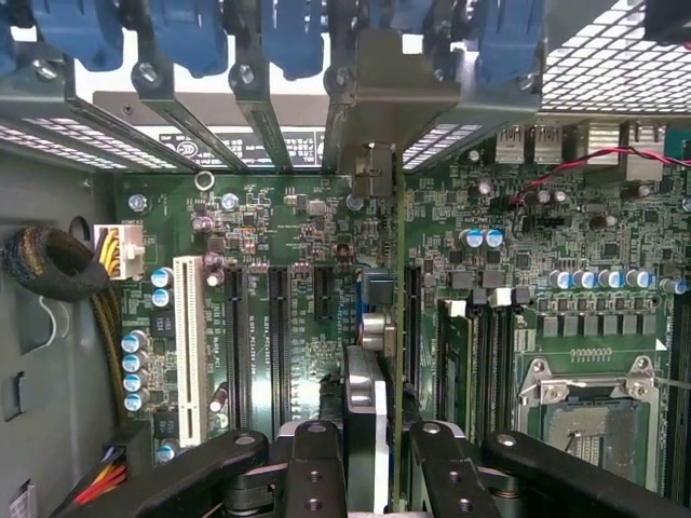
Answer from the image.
[request] Straight-line distance, the point at (112, 404) to the point at (104, 52)? [cm] Leave out the unit.
[reply] 17
[request] I need the actual distance from the point at (158, 37) to the point at (21, 407), not the on-screen one. [cm] Leave out the unit.
[reply] 13
[request] If I'm looking through this camera, how far away is the point at (568, 64)? [cm] Leave out the unit.
[reply] 12
[request] What depth does the camera see the point at (158, 37) at? [cm] Leave out the unit.
[reply] 8
[request] The point at (171, 124) vs the point at (442, 363), which is nearer the lens?
[reply] point at (171, 124)
[request] If you stretched a string from the point at (568, 64) straight to the point at (442, 363), how long would it be? [cm] Leave out the unit.
[reply] 14
